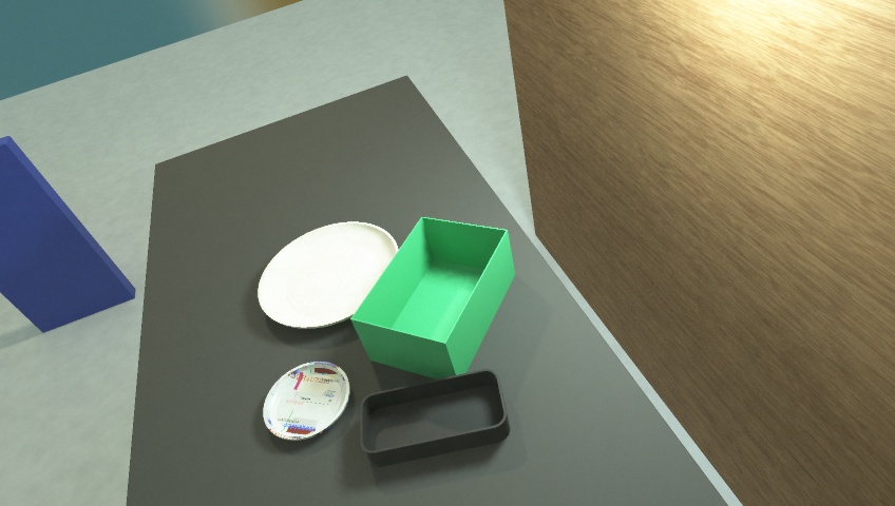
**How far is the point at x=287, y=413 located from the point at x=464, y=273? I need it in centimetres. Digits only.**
36.5

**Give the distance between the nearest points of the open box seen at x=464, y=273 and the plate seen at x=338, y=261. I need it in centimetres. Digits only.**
3.1

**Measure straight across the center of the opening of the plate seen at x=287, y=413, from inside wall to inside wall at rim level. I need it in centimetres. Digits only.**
12.4

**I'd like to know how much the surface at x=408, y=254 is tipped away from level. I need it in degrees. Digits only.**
90

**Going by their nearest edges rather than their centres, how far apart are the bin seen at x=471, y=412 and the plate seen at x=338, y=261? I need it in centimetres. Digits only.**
16.9

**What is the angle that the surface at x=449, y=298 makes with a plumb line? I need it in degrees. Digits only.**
90

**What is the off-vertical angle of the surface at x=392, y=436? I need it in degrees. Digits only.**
90

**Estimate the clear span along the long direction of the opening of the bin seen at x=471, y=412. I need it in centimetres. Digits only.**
19.0

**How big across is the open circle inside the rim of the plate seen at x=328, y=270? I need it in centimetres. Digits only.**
25.3

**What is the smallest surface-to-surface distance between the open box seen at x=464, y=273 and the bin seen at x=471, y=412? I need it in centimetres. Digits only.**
0.8

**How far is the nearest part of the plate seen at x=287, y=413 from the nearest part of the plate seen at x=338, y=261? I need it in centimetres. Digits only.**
6.3

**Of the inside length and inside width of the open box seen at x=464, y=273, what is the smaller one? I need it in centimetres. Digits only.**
15.3

